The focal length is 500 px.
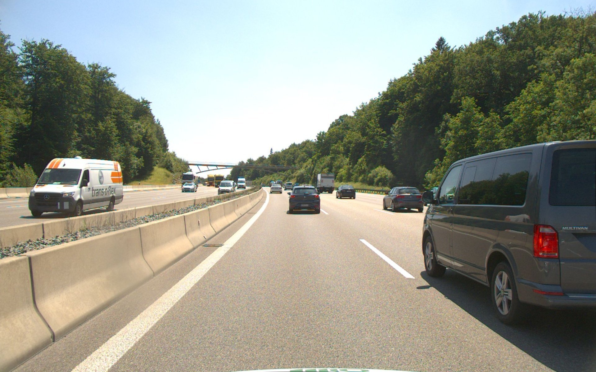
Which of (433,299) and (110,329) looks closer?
(110,329)

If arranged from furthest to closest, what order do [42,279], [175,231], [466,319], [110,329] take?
[175,231] → [466,319] → [110,329] → [42,279]

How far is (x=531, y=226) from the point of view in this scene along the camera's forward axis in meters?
5.09

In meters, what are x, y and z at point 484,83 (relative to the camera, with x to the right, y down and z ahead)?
(26.78, -13.97, 73.90)

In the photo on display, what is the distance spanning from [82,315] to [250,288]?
2.53m

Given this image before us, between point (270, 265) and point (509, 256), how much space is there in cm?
512

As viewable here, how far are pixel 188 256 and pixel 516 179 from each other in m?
7.18

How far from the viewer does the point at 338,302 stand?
260 inches

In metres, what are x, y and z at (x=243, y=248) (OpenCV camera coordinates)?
(-1.45, 1.52, 12.24)

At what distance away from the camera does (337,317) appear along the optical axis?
5.85 m

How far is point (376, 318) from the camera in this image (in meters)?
5.83

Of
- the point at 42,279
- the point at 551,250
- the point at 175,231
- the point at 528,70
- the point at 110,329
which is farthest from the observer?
the point at 528,70

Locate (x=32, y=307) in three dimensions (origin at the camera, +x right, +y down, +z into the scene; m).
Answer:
(-2.55, 1.12, 4.71)

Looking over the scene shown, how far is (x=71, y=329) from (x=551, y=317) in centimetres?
469

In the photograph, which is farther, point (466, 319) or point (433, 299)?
point (433, 299)

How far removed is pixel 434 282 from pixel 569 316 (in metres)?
3.71

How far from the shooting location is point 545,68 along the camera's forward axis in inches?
2381

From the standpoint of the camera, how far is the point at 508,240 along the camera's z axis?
216 inches

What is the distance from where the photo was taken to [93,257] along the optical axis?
20.4 feet

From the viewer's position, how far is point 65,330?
5.03 metres

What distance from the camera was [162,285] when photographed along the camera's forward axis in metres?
7.74

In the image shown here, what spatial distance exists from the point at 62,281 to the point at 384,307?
3.78 metres

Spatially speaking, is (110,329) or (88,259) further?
(88,259)
